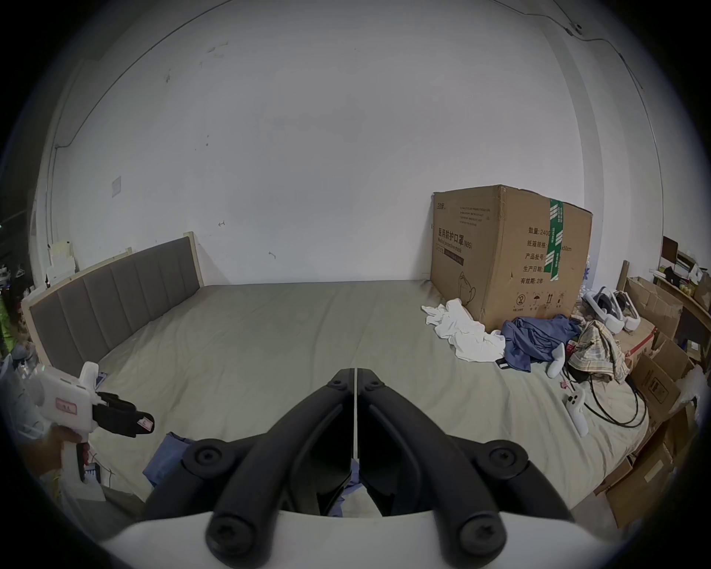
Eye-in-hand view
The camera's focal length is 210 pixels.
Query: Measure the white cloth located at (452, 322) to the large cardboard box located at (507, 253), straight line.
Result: Around 11.6 inches.
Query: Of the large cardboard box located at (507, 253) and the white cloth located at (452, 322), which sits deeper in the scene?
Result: The white cloth.
